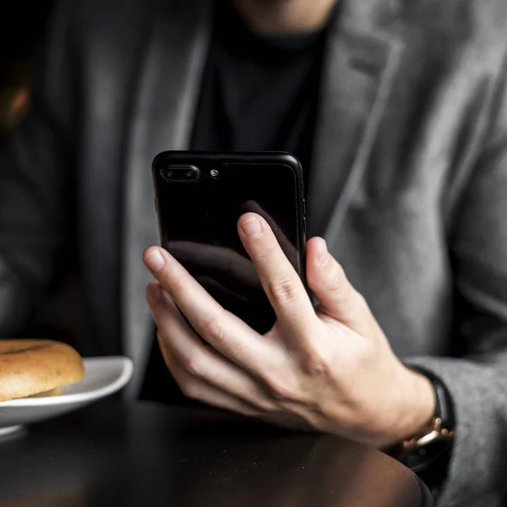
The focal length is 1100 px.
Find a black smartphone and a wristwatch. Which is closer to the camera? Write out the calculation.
Black smartphone: at (216, 215), depth ≈ 57.4 cm
Wristwatch: at (432, 434), depth ≈ 64.3 cm
Compare the depths: 57.4 < 64.3
Closer: black smartphone
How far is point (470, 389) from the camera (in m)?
0.655
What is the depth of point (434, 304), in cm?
78.1
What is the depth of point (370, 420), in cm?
62.0
